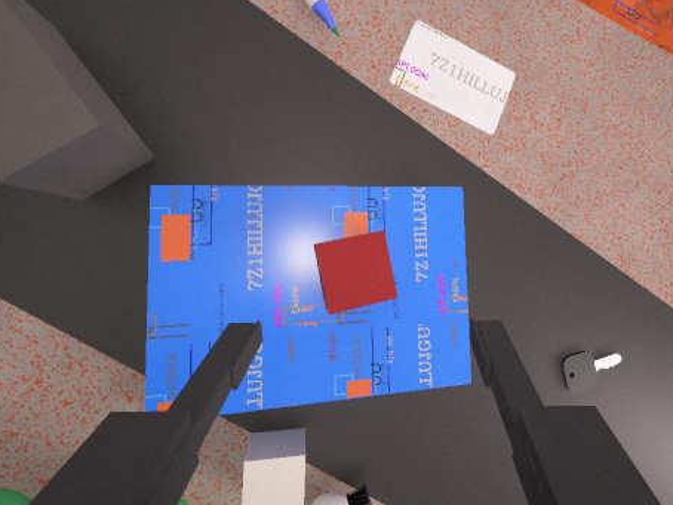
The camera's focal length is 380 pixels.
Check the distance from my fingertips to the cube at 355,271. 45 mm
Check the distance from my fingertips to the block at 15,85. 179 mm
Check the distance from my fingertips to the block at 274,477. 116 mm
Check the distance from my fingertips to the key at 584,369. 209 mm
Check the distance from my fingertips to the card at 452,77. 199 mm
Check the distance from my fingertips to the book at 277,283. 87 mm
